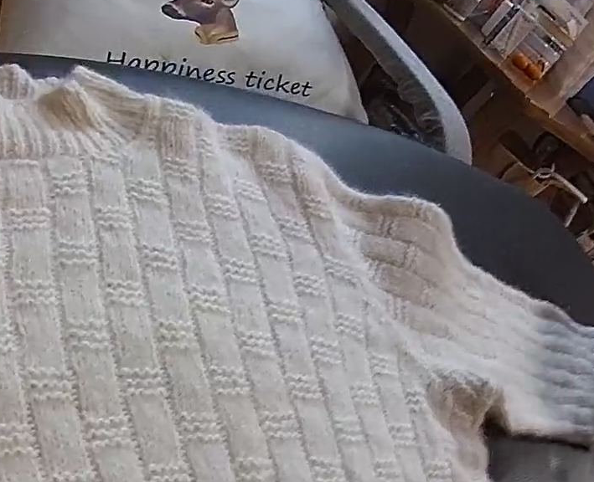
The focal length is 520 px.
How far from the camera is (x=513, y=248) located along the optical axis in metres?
0.462

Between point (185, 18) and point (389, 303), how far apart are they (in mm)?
484

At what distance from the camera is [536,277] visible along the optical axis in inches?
17.91

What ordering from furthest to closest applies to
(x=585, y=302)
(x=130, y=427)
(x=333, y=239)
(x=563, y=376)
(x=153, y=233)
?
1. (x=585, y=302)
2. (x=563, y=376)
3. (x=333, y=239)
4. (x=153, y=233)
5. (x=130, y=427)

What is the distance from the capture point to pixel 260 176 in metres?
0.286

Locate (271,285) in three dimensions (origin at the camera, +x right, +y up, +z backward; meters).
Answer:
(-0.012, -0.021, -0.236)

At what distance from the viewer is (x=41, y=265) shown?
0.594 ft

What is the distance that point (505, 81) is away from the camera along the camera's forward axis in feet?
3.379

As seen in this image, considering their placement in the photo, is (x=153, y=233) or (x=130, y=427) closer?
(x=130, y=427)

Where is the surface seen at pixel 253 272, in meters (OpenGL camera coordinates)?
(-0.020, -0.014, -0.236)

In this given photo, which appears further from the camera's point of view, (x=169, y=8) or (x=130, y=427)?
(x=169, y=8)

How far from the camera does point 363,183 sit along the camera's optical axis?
0.373m

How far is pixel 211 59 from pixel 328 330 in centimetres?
47.8

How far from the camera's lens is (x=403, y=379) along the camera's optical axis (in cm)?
24.5

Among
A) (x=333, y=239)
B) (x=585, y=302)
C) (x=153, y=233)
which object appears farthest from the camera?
(x=585, y=302)

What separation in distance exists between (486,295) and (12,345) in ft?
1.008

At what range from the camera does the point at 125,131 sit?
25.3 cm

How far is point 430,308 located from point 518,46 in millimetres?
1167

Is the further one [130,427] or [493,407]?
[493,407]

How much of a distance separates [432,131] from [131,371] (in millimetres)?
560

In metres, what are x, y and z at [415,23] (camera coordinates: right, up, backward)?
(0.342, 0.615, -1.315)

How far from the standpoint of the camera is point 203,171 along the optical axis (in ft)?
0.851

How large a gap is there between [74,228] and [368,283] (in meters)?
0.154
